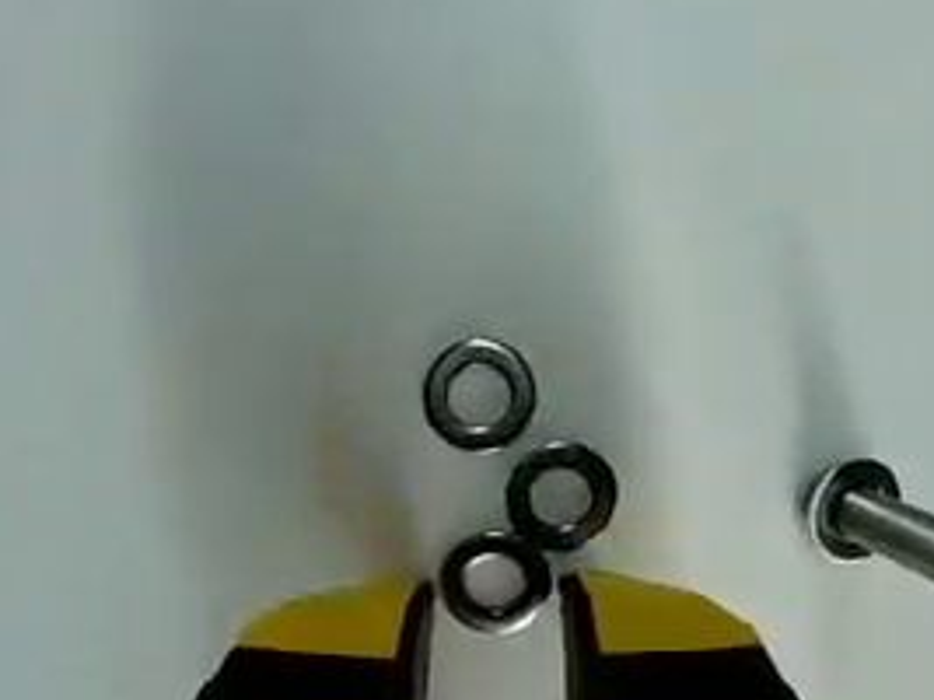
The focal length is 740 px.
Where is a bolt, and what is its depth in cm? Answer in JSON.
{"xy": [858, 519], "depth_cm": 11.0}
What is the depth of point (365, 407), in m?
0.13
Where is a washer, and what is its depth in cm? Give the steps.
Location: (554, 537)
Endpoints: (508, 497), (617, 497)
Span in pixels = 617 - 508 = 109 px
Physical span ~ 1.9 cm
Distance = focal length * physical span / span in pixels = 740 * 1.9 / 109 = 12.9 cm
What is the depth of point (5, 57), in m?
0.14
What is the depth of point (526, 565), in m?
0.12
